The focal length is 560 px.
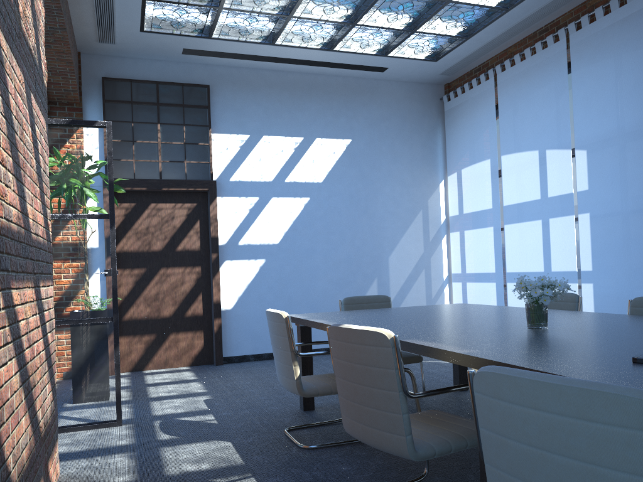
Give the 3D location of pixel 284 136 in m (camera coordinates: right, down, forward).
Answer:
(-0.51, -1.77, 7.76)

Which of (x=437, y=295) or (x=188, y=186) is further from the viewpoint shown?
(x=437, y=295)

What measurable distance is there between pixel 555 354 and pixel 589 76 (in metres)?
4.76

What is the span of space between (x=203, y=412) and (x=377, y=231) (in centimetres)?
424

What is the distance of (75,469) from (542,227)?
5500mm

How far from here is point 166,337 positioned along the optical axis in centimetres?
721

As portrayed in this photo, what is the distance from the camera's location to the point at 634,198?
17.8 feet

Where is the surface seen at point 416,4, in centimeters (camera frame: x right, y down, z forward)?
(103, -279, 601)

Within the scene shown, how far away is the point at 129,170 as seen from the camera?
7.01m

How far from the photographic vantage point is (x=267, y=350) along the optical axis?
7.59 meters

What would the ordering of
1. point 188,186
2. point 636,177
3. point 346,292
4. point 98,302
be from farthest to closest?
point 346,292 > point 188,186 > point 636,177 > point 98,302

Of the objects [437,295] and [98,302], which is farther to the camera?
[437,295]

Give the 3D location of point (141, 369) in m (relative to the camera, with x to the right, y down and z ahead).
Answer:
(-2.29, 1.36, 7.10)

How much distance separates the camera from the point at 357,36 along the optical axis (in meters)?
6.77

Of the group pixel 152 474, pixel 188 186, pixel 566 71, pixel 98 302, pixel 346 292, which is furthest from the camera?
pixel 346 292

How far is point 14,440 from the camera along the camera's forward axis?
2093mm

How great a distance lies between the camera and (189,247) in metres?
7.34

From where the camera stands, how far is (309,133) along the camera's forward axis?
7890 mm

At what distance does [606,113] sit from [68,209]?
5212 millimetres

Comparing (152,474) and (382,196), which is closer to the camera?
(152,474)

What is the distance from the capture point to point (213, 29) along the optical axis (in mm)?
6403

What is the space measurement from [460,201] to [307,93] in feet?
8.91

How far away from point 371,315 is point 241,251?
351cm
